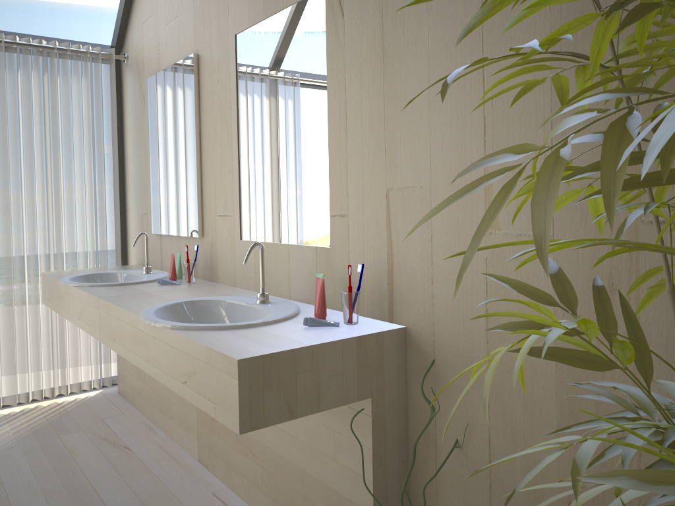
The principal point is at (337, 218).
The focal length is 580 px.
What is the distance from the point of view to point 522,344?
0.65 meters

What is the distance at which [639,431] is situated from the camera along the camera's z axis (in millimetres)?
533

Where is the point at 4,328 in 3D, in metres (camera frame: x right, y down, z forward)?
(-1.87, 0.62, 3.27)

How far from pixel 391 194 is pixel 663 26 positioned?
97cm

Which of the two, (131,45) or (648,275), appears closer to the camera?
(648,275)

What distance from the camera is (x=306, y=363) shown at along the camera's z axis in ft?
4.79

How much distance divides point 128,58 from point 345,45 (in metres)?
2.22

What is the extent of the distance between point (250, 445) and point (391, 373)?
2.70ft

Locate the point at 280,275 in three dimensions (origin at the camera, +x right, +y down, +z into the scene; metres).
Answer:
(-0.22, 0.22, 2.21)

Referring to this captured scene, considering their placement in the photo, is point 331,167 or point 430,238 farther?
point 331,167

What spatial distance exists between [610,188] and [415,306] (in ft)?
4.22

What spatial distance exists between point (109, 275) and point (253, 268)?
3.72ft

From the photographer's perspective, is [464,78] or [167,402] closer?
[464,78]

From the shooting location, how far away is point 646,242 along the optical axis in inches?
44.0

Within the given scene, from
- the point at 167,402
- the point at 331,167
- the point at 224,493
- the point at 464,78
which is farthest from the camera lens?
the point at 167,402

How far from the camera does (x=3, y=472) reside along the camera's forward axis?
2511 mm

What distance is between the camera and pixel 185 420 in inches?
105

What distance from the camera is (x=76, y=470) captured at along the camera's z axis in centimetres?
251

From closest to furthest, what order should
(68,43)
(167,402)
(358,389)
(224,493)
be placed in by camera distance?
(358,389) → (224,493) → (167,402) → (68,43)

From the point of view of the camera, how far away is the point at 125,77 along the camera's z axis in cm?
365

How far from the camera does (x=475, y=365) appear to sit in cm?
64

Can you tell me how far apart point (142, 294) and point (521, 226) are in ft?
5.35

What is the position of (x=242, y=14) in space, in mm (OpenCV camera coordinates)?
(-387, -832, 2387)
